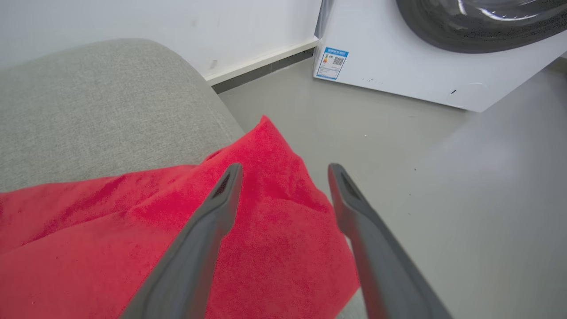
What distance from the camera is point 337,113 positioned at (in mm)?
680

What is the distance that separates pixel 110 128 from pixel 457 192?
76.3 cm

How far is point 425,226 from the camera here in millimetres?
523

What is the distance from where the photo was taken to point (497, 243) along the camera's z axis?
523 millimetres

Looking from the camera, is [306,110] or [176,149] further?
[306,110]

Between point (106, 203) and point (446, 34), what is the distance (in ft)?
2.265

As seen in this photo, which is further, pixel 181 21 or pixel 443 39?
pixel 443 39

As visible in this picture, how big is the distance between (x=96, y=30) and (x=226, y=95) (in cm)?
33.4

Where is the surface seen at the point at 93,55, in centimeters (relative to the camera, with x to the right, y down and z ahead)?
(-21.4, -11.4, 23.6)

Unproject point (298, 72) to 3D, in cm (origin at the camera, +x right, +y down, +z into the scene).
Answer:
(5.7, -29.0, 74.7)

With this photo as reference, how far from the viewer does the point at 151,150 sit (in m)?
0.183

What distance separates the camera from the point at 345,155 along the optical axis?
0.608 meters

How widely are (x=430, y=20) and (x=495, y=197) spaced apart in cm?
51.9

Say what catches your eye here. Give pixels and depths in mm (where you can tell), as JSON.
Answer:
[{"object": "floor", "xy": [443, 168], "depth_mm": 624}, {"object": "garment", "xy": [111, 239]}, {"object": "white washing machine", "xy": [398, 58], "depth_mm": 616}]

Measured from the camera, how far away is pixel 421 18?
474mm

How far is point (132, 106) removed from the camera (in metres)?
0.202

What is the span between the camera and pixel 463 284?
0.465m

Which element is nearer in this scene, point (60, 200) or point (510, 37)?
point (60, 200)
